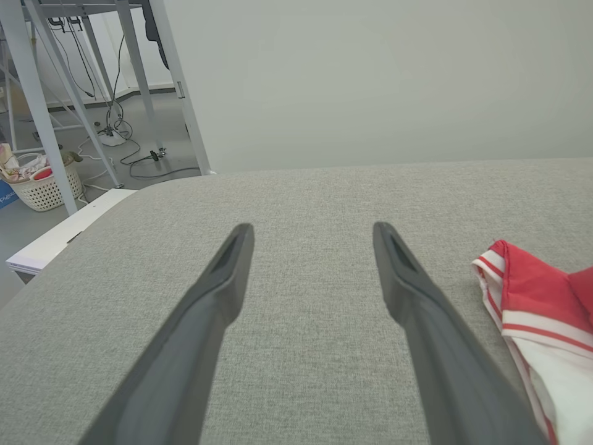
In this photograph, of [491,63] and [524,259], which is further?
[491,63]

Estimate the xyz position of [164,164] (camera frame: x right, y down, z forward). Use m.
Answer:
(-0.666, -0.295, 1.517)

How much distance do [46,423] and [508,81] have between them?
768 millimetres

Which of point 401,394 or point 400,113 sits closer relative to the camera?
point 401,394

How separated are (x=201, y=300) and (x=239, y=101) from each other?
64.7cm

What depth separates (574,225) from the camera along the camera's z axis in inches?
10.83

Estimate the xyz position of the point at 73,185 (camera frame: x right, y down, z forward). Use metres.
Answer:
(-0.950, -0.158, 1.270)

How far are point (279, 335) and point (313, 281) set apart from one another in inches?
2.16

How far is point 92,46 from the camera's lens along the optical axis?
2.054 meters

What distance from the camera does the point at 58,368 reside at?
0.743 ft

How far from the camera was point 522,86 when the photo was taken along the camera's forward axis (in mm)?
539

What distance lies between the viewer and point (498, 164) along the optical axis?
0.409 metres

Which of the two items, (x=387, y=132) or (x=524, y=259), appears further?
(x=387, y=132)

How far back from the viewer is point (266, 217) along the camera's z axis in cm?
34.7

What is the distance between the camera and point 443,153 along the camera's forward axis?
64.0cm

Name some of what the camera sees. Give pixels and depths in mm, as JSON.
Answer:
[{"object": "laundry basket", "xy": [41, 185], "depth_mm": 1196}]

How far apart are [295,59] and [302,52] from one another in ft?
0.062

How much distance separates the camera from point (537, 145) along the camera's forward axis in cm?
59.7
